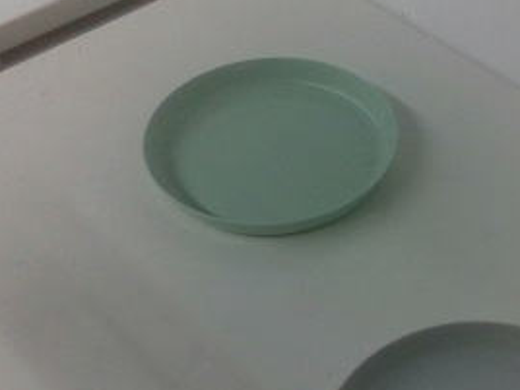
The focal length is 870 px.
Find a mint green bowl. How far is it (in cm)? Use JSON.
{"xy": [270, 136], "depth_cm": 67.8}
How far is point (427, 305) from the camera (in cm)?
56.7
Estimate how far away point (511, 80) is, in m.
0.732
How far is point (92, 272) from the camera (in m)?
0.580
